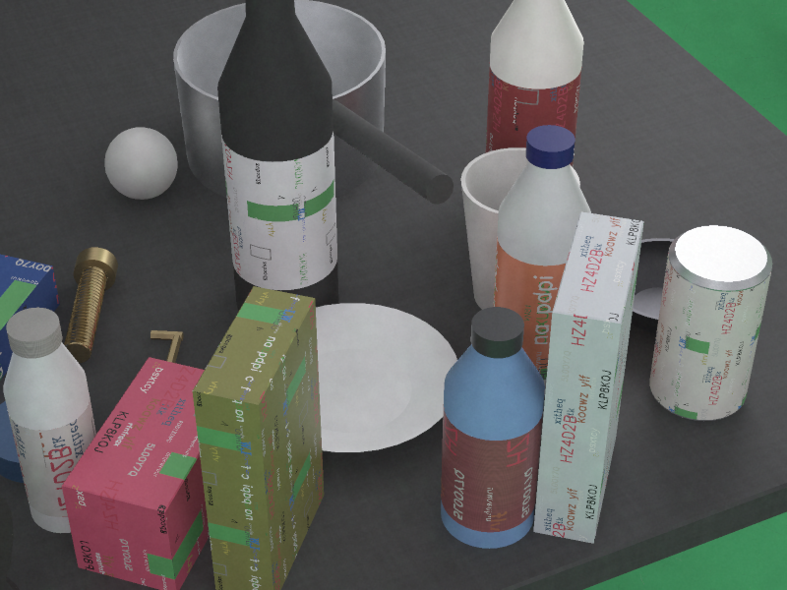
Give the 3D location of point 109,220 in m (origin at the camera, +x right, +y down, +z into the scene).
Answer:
(-0.225, -0.059, 1.205)

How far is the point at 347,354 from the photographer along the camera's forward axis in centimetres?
107.8

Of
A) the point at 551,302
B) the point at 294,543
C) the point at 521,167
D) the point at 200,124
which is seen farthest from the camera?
the point at 200,124

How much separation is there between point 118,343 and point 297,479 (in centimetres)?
24.3

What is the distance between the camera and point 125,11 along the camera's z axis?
1462 mm

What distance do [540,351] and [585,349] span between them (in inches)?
6.88

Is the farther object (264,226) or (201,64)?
(201,64)

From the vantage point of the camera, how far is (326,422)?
102.5 cm

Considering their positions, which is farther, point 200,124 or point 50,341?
point 200,124

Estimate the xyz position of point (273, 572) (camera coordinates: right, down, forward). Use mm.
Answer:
(-70, 164, 897)

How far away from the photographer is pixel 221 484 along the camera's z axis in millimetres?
856

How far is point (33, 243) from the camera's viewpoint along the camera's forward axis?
3.882ft

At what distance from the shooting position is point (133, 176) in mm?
1190

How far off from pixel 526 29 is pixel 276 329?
14.32 inches

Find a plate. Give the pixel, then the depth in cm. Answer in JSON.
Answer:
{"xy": [378, 376], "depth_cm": 106.0}

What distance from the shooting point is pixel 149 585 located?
3.020 feet

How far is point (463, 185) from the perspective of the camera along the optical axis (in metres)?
1.064

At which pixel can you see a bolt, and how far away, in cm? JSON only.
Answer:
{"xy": [89, 299], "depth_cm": 109.4}

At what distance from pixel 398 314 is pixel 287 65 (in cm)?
20.9
